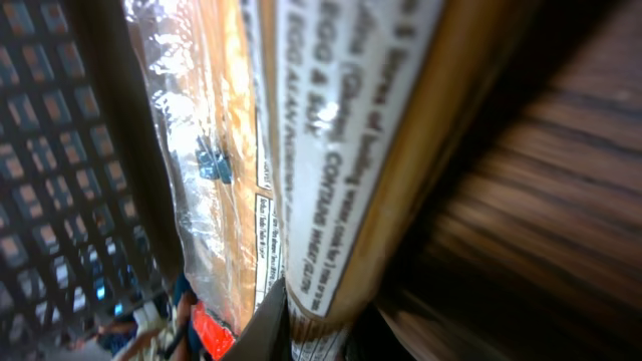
What's the camera's distance to the spot at pixel [99, 141]? [centimetres] Digits only.
Answer:
31.2
What's the camera's distance to the spot at pixel [134, 226]? [centimetres] Digits only.
Answer:
34.5
What's the camera's distance to the spot at pixel [84, 77]? [centimetres] Digits only.
Answer:
29.8
What's the camera's distance to the spot at pixel [28, 247]? [centimetres] Digits only.
Answer:
28.5
